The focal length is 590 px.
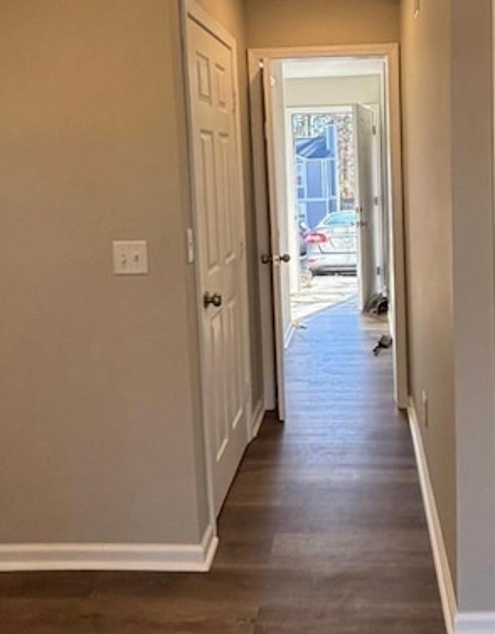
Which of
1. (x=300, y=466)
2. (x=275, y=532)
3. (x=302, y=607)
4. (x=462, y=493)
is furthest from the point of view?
(x=300, y=466)

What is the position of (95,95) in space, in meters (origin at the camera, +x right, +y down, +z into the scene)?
(-0.53, -0.79, 2.06)

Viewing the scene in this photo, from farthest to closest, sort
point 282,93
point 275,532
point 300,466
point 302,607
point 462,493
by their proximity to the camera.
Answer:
1. point 282,93
2. point 300,466
3. point 275,532
4. point 302,607
5. point 462,493

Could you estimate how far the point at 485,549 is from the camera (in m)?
1.86

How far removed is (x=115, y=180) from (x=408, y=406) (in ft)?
7.42

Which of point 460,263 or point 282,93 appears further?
point 282,93

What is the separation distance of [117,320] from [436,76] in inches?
55.9

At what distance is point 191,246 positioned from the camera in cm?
226

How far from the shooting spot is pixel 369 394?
3957 mm

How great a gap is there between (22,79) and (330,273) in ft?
21.4

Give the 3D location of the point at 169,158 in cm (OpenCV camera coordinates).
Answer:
(-27, -57, 208)

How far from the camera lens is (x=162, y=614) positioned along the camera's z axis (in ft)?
7.38

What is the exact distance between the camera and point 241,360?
329cm

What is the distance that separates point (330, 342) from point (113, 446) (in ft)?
10.1

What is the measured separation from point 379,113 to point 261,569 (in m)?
3.83

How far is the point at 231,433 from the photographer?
119 inches

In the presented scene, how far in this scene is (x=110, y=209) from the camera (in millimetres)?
2164

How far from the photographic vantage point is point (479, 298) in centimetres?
168

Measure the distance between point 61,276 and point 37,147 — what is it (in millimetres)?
470

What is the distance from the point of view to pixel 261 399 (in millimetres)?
3786

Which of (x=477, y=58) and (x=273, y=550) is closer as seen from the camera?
(x=477, y=58)

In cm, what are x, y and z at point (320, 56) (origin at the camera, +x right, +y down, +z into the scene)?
(43, -155, 326)

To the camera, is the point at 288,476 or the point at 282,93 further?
the point at 282,93
